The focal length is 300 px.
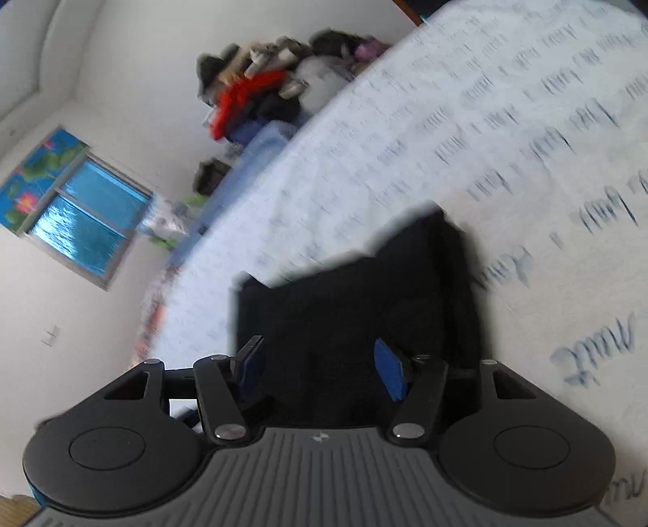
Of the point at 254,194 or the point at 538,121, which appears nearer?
the point at 538,121

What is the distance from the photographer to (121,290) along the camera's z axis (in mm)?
2465

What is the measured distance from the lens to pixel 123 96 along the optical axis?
2290 mm

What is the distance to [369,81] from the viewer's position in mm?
453

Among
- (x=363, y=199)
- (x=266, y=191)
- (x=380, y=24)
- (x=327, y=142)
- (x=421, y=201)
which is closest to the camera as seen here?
(x=421, y=201)

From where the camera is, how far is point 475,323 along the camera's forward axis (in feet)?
0.422

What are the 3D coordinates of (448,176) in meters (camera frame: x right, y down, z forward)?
(0.090, -0.074, 0.194)

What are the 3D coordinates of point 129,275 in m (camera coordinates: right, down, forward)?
(-1.896, -0.051, 2.571)

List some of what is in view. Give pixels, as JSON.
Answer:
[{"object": "pants", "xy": [357, 308]}, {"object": "blue window", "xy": [81, 219]}]

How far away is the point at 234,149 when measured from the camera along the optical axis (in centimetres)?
213.8

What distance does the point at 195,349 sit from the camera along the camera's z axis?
0.480 metres

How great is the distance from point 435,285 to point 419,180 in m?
0.117

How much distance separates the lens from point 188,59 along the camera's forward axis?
2049 mm

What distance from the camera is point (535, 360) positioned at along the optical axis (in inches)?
3.95

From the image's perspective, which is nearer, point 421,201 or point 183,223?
point 421,201

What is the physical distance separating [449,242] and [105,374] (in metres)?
2.808

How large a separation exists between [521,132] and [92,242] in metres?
3.383

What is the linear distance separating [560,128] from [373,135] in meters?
0.232
